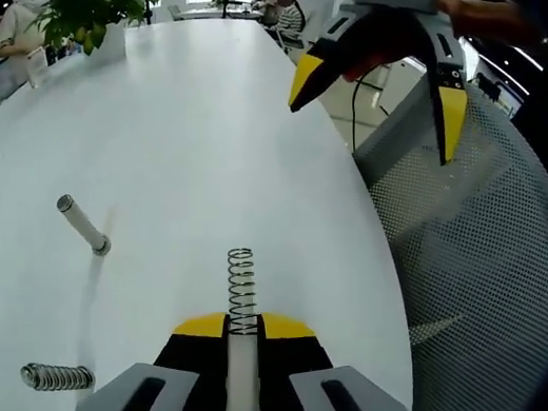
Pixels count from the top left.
Of the pair pixel (187,99) and pixel (78,343), the one farther out is pixel (187,99).
Relative to the camera, pixel (190,233) sits at a depth of 0.157 meters.
Checking pixel (302,93) against pixel (219,323), the one with less depth is pixel (219,323).
A straight line from pixel (219,323) to pixel (287,191) would be 0.133 meters long.
From the viewpoint of this photo, pixel (287,191) is 0.199 meters away.
The depth at pixel (435,220) is 0.196 meters.
Straight-line distance, pixel (435,220) to pixel (78,343): 0.336 meters.
